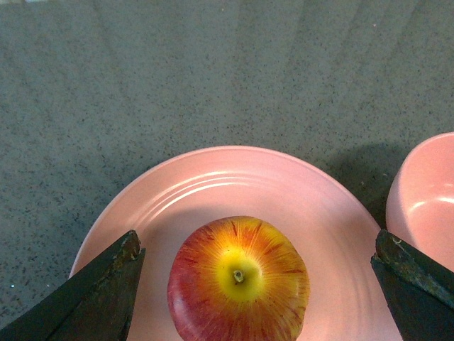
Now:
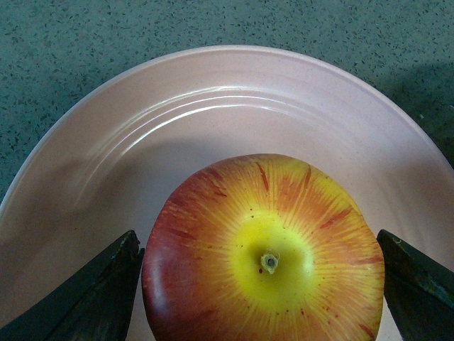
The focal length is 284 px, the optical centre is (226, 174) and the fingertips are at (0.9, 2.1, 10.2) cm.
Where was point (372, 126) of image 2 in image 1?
[320, 193]
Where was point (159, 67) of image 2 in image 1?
[175, 164]
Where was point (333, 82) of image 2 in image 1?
[290, 165]
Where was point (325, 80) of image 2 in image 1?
[285, 164]
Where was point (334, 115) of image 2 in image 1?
[295, 187]
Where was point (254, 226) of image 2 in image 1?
[230, 256]
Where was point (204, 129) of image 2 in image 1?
[205, 201]
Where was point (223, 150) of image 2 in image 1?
[216, 214]
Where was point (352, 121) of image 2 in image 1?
[307, 190]
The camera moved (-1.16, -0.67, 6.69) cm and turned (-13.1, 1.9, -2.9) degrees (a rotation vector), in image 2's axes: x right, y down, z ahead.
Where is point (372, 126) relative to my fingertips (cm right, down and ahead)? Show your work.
Match in image 1: (320, 193)
Lens distortion: small
Without the rotation = (320, 193) rotated by (13.1, -1.9, 2.9) degrees = (311, 132)
Disparity in x = 311 - 372 = -61 px
Pixels from centre = 311 - 226 = 85 px
Depth = (focal length * move right - pixels from centre * move ahead) / disparity = (284 * (-1.16) - 85 * 6.69) / (-61) = (-329.44 - 568.65) / (-61) = -898.09 / (-61) = 14.7 cm
Right of the camera = (x - centre x) * depth / focal length = (372 - 226) * 14.7 / 284 = 7.6 cm
Down from the camera = (y - centre y) * depth / focal length = (126 - 174) * 14.7 / 284 = -2.5 cm
Offset = (right, down, depth) - fingertips = (7.6, -2.5, 14.7) - (0.9, 2.1, 10.2) = (6.7, -4.6, 4.5) cm
Between the fingers? no
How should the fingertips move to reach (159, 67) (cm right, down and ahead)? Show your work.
Match in image 1: (175, 164)
Lens distortion: small
Without the rotation = (175, 164) rotated by (13.1, -1.9, 2.9) degrees = (165, 94)
Disparity in y = 94 - 67 = 27 px
Pixels from centre = 94 - 174 = -80 px
Depth = (focal length * move down - pixels from centre * move ahead) / disparity = (284 * (-0.67) - (-80) * 6.69) / 27 = (-190.28 - (-535.2)) / 27 = 344.92 / 27 = 12.8 cm
Right of the camera = (x - centre x) * depth / focal length = (159 - 226) * 12.8 / 284 = -3.0 cm
Down from the camera = (y - centre y) * depth / focal length = (67 - 174) * 12.8 / 284 = -4.8 cm
Offset = (right, down, depth) - fingertips = (-3.0, -4.8, 12.8) - (0.9, 2.1, 10.2) = (-3.9, -6.9, 2.6) cm
Between the fingers? no
